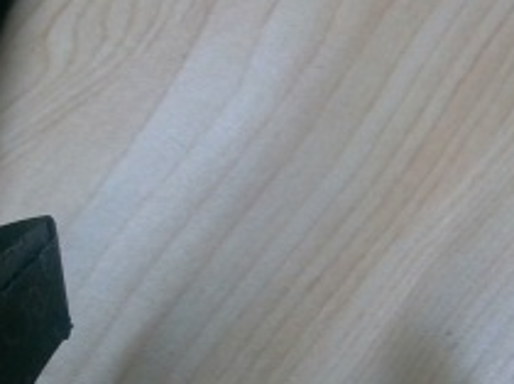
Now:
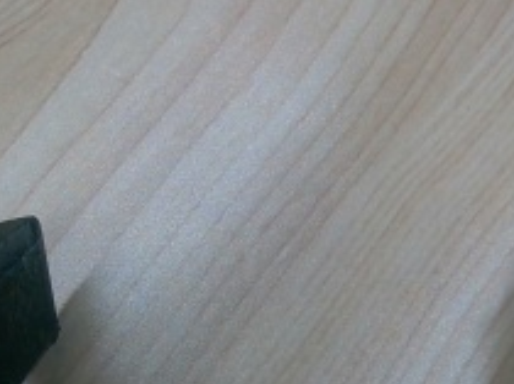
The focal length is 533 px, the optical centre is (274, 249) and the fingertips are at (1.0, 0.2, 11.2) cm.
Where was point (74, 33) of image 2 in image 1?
[142, 97]
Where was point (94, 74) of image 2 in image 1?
[161, 138]
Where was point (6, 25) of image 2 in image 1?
[81, 86]
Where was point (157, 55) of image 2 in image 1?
[216, 124]
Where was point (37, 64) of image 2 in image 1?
[110, 126]
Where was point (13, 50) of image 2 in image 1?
[88, 111]
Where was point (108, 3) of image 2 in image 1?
[172, 70]
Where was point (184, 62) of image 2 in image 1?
[239, 132]
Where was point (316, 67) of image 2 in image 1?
[354, 144]
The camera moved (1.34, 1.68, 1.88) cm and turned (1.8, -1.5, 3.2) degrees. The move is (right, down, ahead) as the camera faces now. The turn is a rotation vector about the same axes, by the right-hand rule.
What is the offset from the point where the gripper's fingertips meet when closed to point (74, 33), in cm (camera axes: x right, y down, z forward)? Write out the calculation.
In image 1: (142, 97)
Lens distortion: small
With the camera's turn undone = (142, 97) rotated by (-1.8, 1.5, -3.2) degrees = (150, 123)
Parallax in y = 123 - 33 = 90 px
Pixels from centre = 123 - 249 = -126 px
Depth = (focal length * move down - pixels from centre * move ahead) / parallax = (533 * 1.68 - (-126) * 1.88) / 90 = (895.44 - (-236.88)) / 90 = 1132.32 / 90 = 12.6 cm
Right of the camera = (x - centre x) * depth / focal length = (74 - 274) * 12.6 / 533 = -4.7 cm
Down from the camera = (y - centre y) * depth / focal length = (33 - 249) * 12.6 / 533 = -5.1 cm
Offset = (right, down, depth) - fingertips = (-4.7, -5.1, 12.6) - (1.0, 0.2, 11.2) = (-5.7, -5.3, 1.4) cm
Would closing now pinch that exact spot? no
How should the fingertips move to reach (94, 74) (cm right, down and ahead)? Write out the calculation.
In image 1: (161, 138)
Lens distortion: small
With the camera's turn undone = (161, 138) rotated by (-1.8, 1.5, -3.2) degrees = (171, 162)
Parallax in y = 162 - 74 = 88 px
Pixels from centre = 162 - 249 = -87 px
Depth = (focal length * move down - pixels from centre * move ahead) / parallax = (533 * 1.68 - (-87) * 1.88) / 88 = (895.44 - (-163.56)) / 88 = 1059 / 88 = 12.0 cm
Right of the camera = (x - centre x) * depth / focal length = (94 - 274) * 12.0 / 533 = -4.1 cm
Down from the camera = (y - centre y) * depth / focal length = (74 - 249) * 12.0 / 533 = -3.9 cm
Offset = (right, down, depth) - fingertips = (-4.1, -3.9, 12.0) - (1.0, 0.2, 11.2) = (-5.1, -4.1, 0.8) cm
Would closing now pinch that exact spot? no
